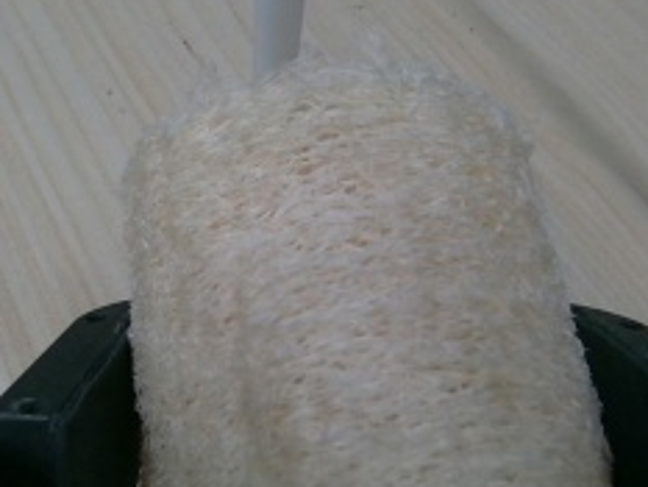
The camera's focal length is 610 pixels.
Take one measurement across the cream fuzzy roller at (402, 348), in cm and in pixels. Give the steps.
Real size ≈ 5.8 cm
Edges: (137, 360), (576, 341)
Size in pixels = √((576 − 137)² + (360 − 341)²) = 439 px
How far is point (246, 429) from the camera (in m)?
0.068
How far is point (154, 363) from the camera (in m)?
0.078
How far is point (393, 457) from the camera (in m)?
0.062
